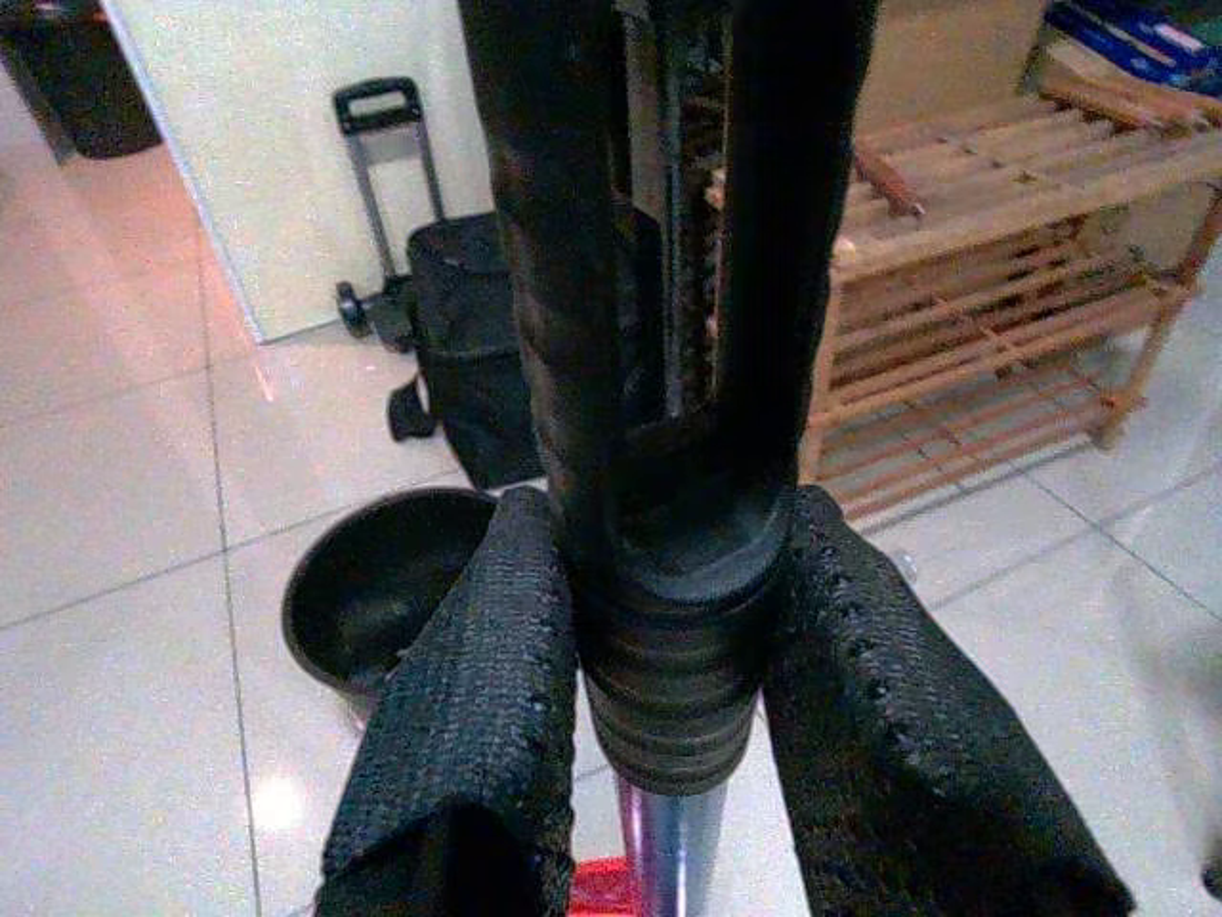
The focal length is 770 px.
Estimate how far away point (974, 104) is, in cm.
99.7
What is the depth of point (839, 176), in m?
0.065
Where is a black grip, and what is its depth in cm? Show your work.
Position in the image: (405, 113)
Endpoints: (337, 112), (419, 96)
Apparent size = √((419 - 337)² + (112 - 96)²) = 84 px
True size ≈ 14.0 cm
Depth = focal length × true size / apparent size = 770 × 14.0 / 84 = 128.3 cm
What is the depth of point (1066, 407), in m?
1.130
